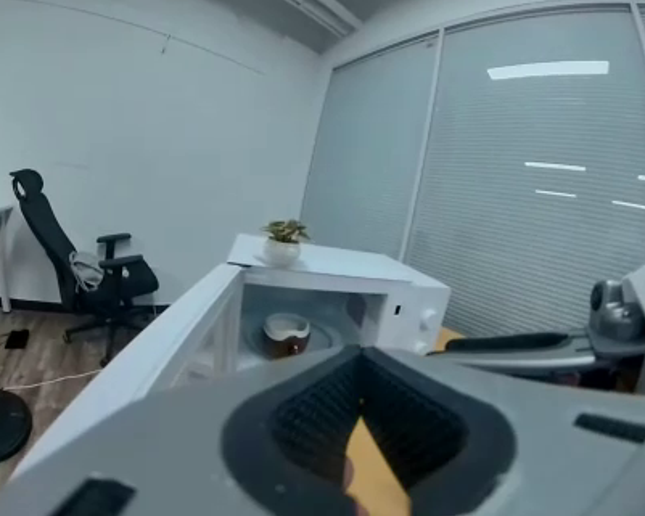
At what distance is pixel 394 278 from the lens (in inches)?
18.96

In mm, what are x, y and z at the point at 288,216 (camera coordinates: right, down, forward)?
(-306, -369, 2156)

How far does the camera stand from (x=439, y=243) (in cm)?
111.0

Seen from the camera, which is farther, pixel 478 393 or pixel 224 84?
pixel 224 84

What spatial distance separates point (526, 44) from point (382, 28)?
1.23 meters

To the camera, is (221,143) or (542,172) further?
(221,143)

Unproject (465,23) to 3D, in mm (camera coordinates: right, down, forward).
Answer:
(792, -1372, 868)

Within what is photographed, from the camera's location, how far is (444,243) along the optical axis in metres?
1.09

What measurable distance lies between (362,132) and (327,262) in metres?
1.40

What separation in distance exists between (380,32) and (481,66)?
1.05m

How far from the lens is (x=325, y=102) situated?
1945 millimetres

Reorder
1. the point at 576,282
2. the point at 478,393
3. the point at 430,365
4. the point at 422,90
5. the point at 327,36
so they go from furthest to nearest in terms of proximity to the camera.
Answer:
the point at 327,36, the point at 422,90, the point at 576,282, the point at 430,365, the point at 478,393

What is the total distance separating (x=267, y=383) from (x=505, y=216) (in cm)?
113.1

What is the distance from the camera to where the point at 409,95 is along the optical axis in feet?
4.05

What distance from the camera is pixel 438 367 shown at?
0.09m

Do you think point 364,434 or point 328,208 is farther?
point 328,208

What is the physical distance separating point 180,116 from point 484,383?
2137 millimetres

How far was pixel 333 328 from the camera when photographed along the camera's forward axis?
0.67 meters

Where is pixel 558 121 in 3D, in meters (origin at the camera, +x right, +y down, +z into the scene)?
(0.973, -0.554, 0.620)

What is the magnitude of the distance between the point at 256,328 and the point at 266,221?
1632 millimetres

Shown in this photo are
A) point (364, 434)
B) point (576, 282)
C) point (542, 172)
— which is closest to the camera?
point (364, 434)

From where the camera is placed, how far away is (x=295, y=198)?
2.14m

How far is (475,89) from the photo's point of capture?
2.973ft
